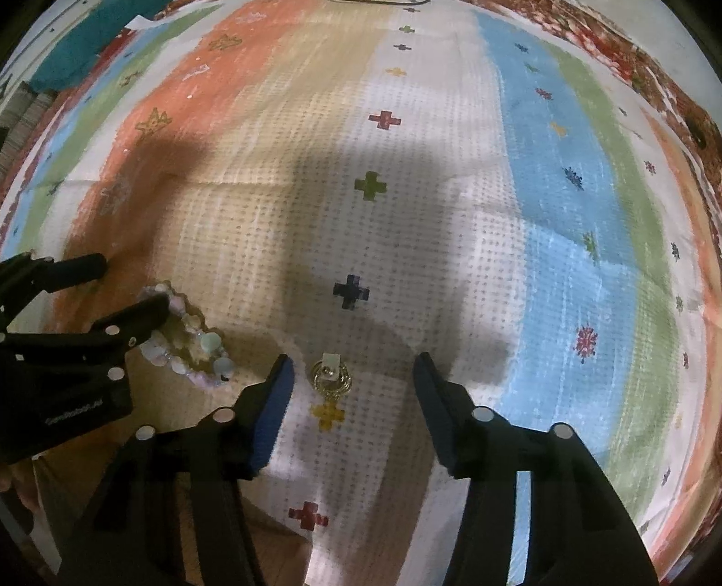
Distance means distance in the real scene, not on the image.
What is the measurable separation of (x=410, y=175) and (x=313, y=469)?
0.510ft

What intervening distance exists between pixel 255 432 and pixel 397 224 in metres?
0.11

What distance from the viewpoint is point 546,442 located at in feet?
0.21

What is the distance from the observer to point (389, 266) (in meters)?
0.13

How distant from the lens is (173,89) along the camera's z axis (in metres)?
0.16

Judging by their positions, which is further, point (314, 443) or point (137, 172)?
point (137, 172)

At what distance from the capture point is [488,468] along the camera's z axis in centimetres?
5.4

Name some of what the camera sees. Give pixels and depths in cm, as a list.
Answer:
- pale stone (330, 375): 12.0 cm

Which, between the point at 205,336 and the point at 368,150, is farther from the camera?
the point at 368,150

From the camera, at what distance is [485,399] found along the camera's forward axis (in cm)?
11.5

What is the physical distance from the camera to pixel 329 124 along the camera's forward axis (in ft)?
0.50

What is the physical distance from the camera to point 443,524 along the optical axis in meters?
0.10

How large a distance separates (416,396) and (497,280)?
67mm

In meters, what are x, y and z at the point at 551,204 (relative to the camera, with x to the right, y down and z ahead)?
(0.118, -0.055, 0.140)

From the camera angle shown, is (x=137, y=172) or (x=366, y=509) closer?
(x=366, y=509)

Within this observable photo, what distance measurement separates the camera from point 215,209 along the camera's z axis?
13.8cm

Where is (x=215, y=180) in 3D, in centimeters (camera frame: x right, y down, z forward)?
(-8.6, -6.7, 14.2)

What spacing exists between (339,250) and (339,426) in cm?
8.1
